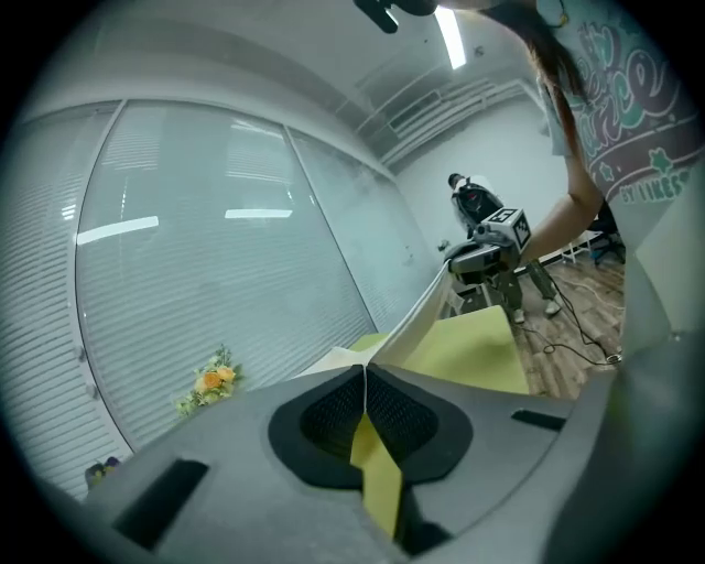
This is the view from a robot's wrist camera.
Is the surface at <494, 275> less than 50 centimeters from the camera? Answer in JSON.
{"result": true}
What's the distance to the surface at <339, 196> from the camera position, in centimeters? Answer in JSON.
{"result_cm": 113.3}
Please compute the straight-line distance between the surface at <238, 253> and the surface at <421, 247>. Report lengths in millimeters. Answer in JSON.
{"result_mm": 2225}
